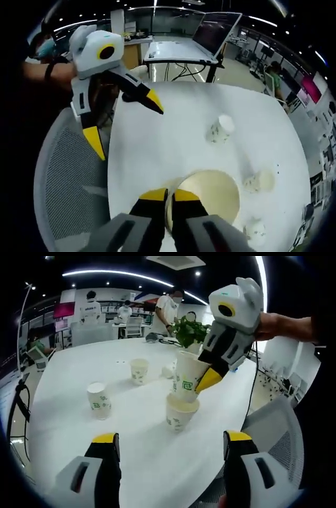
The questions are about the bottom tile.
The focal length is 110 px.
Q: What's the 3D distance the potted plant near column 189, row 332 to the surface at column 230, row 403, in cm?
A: 57.3 cm
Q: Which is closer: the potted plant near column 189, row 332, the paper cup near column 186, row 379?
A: the paper cup
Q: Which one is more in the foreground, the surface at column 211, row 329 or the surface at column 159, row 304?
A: the surface at column 211, row 329
